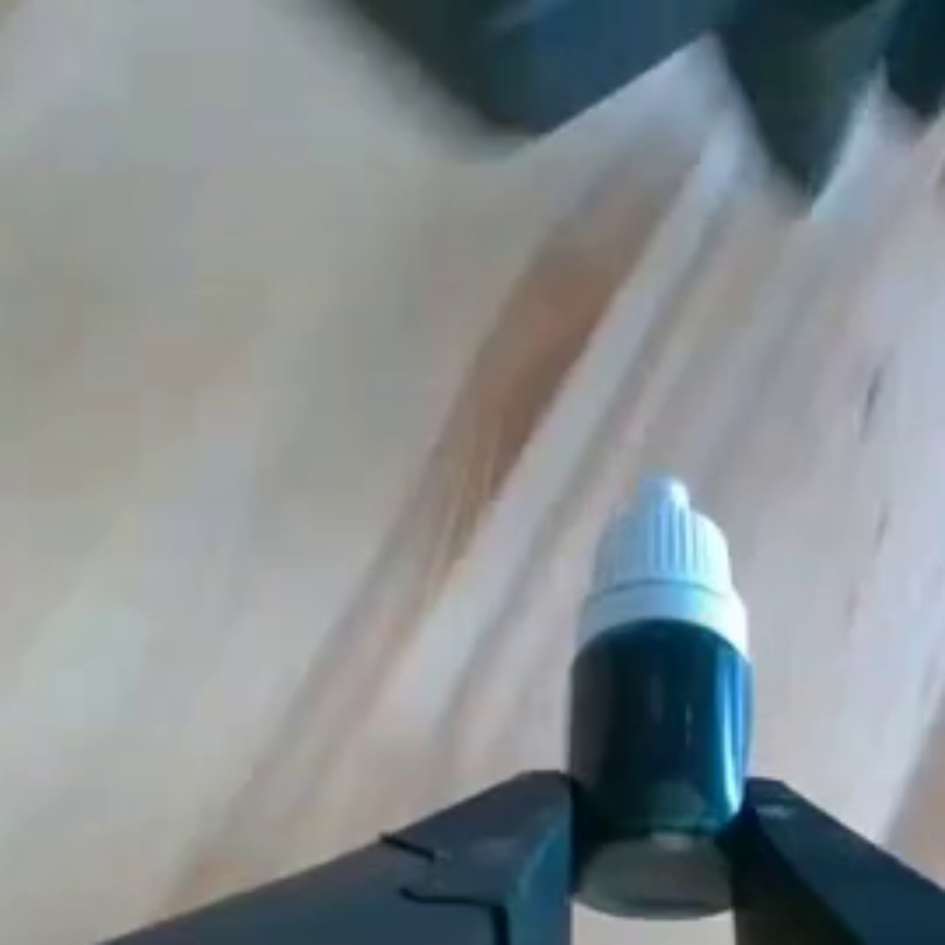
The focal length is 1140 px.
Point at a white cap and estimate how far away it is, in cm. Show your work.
Pixel: (659, 558)
Endpoints: (596, 560), (729, 566)
Apparent size = √((729 − 596)² + (566 − 560)²) = 133 px
Actual size ≈ 1.3 cm
Distance = focal length × actual size / apparent size = 1140 × 1.3 / 133 = 11.1 cm
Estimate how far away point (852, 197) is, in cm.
22.0
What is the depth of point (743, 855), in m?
0.09
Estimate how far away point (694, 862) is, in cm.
9.7
